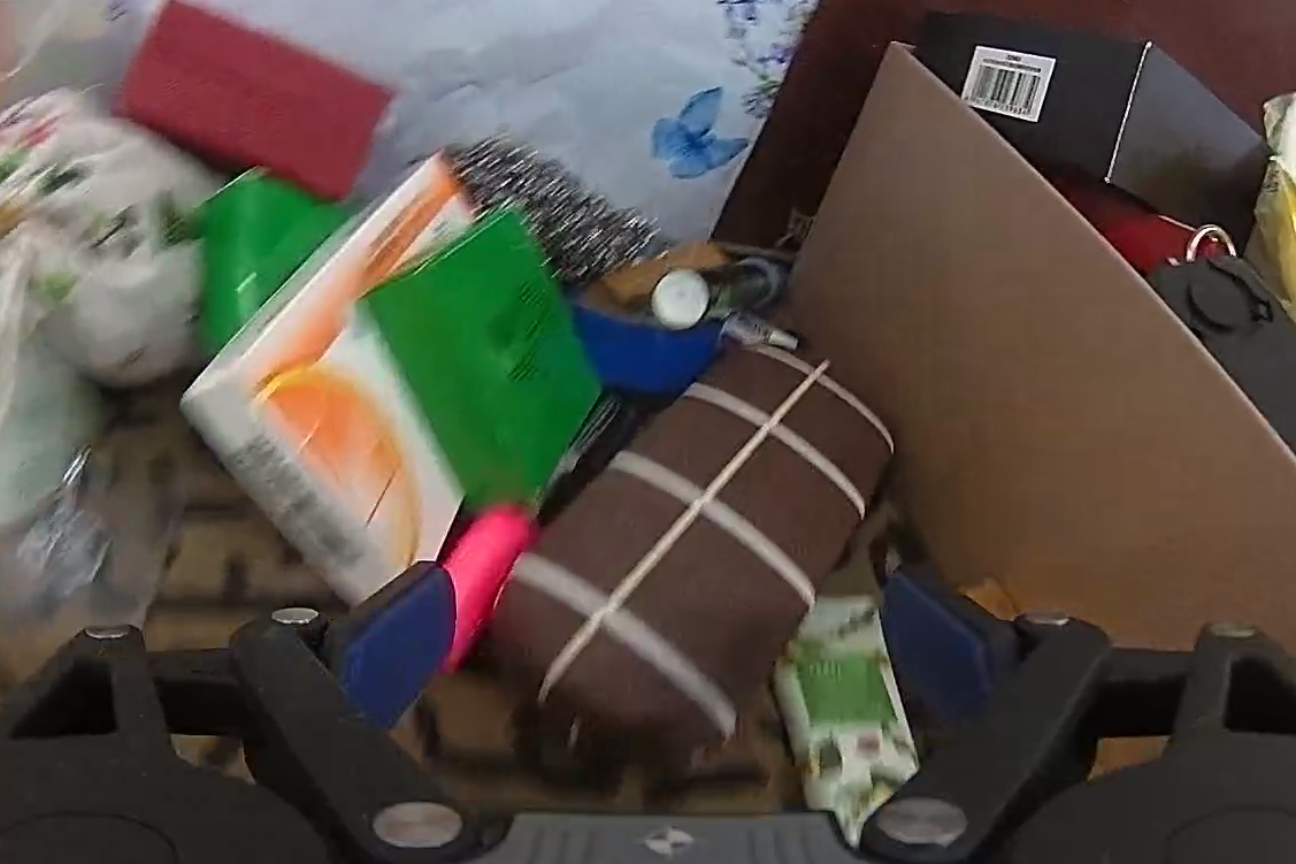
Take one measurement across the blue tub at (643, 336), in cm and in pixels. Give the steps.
Actual size ≈ 2.2 cm
Edges: (637, 396), (648, 322)
Size in pixels = √((648 - 637)² + (396 - 322)²) = 75 px
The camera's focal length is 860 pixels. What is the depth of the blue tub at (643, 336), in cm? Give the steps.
Distance from the camera = focal length × actual size / size in pixels = 860 × 2.2 / 75 = 25.2 cm
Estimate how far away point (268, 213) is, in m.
0.191
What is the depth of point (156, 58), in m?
0.176
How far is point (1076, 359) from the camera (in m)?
0.206
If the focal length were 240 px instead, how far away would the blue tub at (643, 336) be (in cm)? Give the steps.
Distance from the camera = focal length × actual size / size in pixels = 240 × 2.2 / 75 = 7.0 cm
